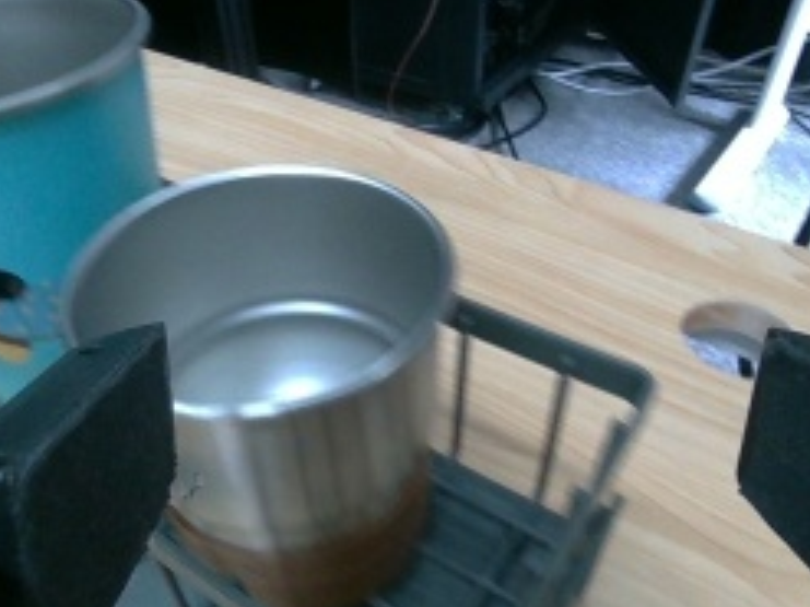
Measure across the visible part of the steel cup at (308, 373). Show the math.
Real size ≈ 10.9 cm
Edges: (195, 180), (413, 554)
Size in pixels = √((413 - 195)² + (554 - 180)²) = 433 px
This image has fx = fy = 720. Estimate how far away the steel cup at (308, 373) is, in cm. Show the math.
Depth = focal length × real size / size in pixels = 720 × 10.9 / 433 = 18.1 cm
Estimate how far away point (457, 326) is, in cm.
18.0
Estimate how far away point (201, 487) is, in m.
0.137
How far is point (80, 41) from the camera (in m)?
0.195
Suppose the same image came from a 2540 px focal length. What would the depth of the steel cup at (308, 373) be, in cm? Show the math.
Depth = focal length × real size / size in pixels = 2540 × 10.9 / 433 = 63.9 cm
